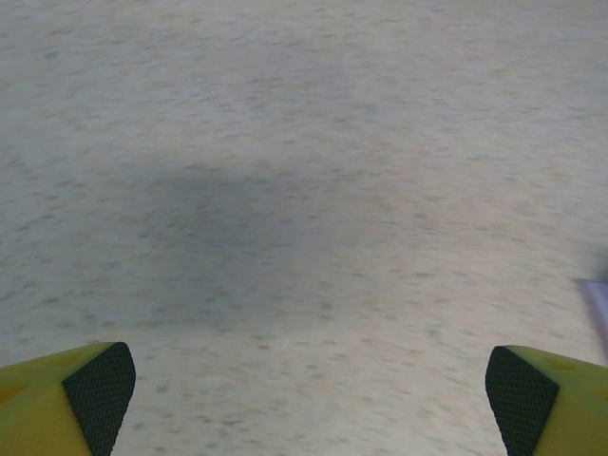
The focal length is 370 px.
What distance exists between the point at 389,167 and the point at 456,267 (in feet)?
0.253

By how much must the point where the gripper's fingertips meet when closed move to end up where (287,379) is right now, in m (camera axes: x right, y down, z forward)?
(-0.010, 0.046, 0.102)

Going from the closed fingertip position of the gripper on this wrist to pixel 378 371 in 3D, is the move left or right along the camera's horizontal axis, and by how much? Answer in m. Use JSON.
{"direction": "right", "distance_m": 0.040}

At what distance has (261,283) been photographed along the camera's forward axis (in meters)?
0.209

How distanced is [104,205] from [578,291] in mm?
299

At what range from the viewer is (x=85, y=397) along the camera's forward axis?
0.075m

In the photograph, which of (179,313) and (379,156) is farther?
(379,156)

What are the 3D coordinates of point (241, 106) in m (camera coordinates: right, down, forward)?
(-0.041, -0.080, 0.244)

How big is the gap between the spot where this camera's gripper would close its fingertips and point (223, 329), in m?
0.116

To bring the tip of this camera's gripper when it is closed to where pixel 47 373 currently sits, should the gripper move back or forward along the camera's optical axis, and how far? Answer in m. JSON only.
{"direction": "back", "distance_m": 0.020}

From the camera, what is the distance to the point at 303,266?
8.50 inches

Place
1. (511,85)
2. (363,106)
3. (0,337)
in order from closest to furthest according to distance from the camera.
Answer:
(0,337)
(363,106)
(511,85)

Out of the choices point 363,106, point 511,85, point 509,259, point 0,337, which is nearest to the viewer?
point 0,337

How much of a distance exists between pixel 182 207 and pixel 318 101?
117mm

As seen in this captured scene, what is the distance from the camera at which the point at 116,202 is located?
0.694 feet

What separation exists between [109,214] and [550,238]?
0.280 m

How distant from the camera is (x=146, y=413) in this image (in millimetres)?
180

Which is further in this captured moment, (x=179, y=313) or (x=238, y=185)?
(x=238, y=185)

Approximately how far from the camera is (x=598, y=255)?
24.9 cm

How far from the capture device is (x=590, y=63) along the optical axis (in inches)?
12.16

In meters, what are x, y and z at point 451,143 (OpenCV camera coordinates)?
(0.104, -0.059, 0.260)

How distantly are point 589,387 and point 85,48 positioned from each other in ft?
0.988

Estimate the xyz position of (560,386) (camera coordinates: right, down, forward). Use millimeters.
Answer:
(47, 29, 67)

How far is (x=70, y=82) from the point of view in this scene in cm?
23.2

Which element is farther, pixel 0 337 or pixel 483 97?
pixel 483 97

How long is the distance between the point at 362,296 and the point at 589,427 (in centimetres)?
15.6

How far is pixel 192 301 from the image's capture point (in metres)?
0.201
